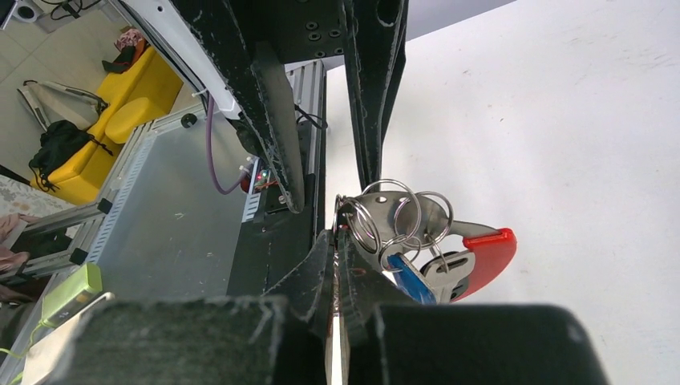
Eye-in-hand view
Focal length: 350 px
What's the depth of point <139, 283> in this frame? Give it in centimeters.
=> 58.4
From the viewpoint of this shot, is point <19, 169> under 100 cm away?
=> nope
Using depth, how far is point <150, 58> from point <225, 292>? Give it in centimeters.
=> 289.5
what is distance between point <643, 118> and point <139, 283>
Give it in centimeters.
=> 76.3
Camera distance of point <643, 118>? Give it in centimeters.
=> 40.8
Distance of point <225, 292> from the lens? Give it in centimeters.
=> 50.0
Give me the range from the camera to point <78, 292>. Give it in centimeters.
=> 59.2
